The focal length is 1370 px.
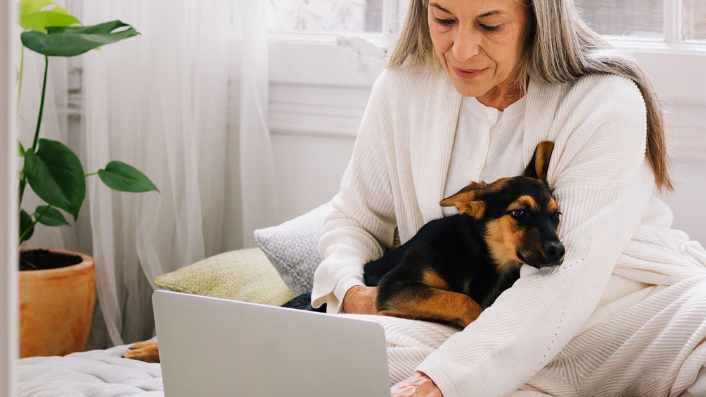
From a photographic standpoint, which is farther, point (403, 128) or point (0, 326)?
point (403, 128)

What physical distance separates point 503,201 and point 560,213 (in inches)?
3.7

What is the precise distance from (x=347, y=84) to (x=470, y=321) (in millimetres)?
1160

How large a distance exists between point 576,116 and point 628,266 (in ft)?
0.87

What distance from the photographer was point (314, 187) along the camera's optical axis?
134 inches

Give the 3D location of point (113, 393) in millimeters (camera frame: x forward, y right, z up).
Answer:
(2352, -416, -338)

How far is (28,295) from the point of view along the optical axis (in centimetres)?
290

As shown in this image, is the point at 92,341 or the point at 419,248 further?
the point at 92,341

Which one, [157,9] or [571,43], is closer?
[571,43]

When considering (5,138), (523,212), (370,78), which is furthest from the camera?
(370,78)

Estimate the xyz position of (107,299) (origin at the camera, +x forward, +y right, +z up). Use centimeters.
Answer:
(330, -60, -25)

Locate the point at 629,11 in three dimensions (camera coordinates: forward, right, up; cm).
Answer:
(292, 59, 40)

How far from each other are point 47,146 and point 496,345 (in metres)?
1.33

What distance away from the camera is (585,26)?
243 centimetres

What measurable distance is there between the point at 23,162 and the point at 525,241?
1386 millimetres

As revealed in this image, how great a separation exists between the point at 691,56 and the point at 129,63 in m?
1.35

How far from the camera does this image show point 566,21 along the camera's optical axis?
235 centimetres

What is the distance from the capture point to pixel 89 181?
3403 millimetres

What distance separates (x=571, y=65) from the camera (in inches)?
92.6

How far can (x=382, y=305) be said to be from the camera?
90.3 inches

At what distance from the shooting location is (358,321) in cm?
173

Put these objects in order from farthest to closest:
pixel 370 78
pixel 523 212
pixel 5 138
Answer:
1. pixel 370 78
2. pixel 523 212
3. pixel 5 138

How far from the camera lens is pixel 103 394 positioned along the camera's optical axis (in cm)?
235
